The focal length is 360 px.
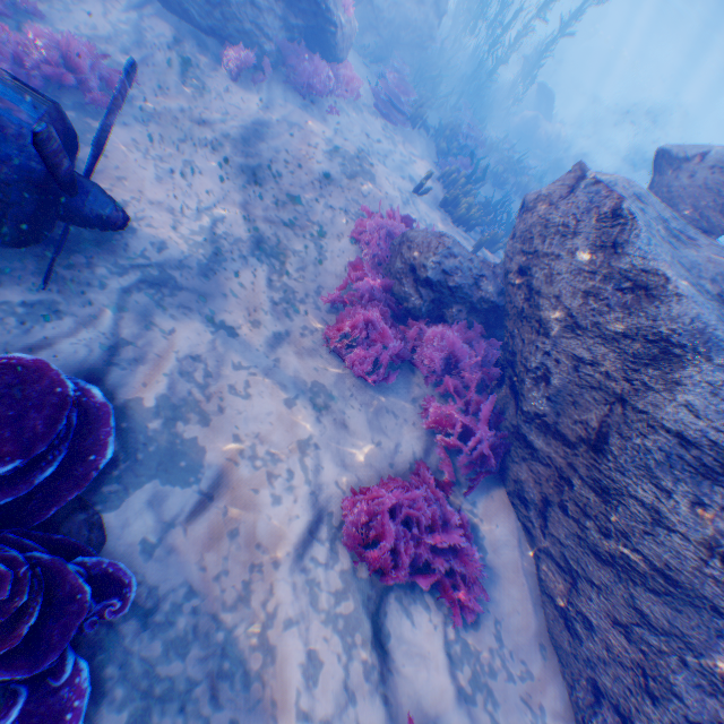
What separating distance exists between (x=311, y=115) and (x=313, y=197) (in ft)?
8.86

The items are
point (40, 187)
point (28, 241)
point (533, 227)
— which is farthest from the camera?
point (533, 227)

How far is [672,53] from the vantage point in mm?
48375

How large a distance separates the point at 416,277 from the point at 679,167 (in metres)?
5.07

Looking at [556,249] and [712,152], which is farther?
[712,152]

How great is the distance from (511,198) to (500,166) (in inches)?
51.5

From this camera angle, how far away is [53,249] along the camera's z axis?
4312mm

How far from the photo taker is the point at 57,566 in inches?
99.2

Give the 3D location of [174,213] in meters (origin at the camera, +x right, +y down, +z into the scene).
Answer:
(-2.88, -2.29, 5.58)

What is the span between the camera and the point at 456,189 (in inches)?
415

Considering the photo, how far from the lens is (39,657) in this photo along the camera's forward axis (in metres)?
2.30

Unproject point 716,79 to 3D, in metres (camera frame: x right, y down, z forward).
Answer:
(40.57, -32.28, 41.41)

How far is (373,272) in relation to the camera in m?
6.52

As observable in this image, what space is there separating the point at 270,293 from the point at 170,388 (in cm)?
223

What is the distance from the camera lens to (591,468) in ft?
13.6

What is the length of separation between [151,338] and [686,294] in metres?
5.90

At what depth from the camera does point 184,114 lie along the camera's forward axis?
691cm

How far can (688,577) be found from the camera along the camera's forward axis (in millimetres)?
3451

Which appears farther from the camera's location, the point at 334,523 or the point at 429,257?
the point at 429,257

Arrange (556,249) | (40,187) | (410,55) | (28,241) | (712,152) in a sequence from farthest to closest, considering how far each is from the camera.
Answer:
(410,55), (712,152), (556,249), (28,241), (40,187)

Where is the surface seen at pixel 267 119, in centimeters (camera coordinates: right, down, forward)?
(-205, -527, 786)

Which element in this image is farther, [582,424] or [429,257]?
[429,257]

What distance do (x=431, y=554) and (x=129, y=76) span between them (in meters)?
6.52
